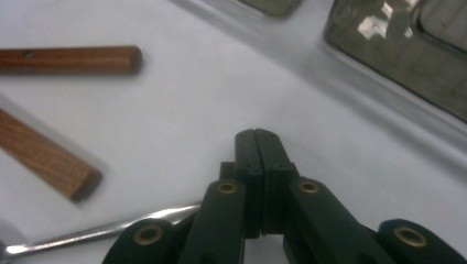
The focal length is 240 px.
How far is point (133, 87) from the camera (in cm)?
13.5
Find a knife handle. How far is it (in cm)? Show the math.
Position in the image: (101, 59)
Edges: (71, 48), (71, 73)
Size in the image = 73 − 48 = 25 px
Real size ≈ 1.4 cm
Depth = focal length × real size / size in the image = 240 × 1.4 / 25 = 13.4 cm
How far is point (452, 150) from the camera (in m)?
0.109
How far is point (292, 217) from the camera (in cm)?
6.8
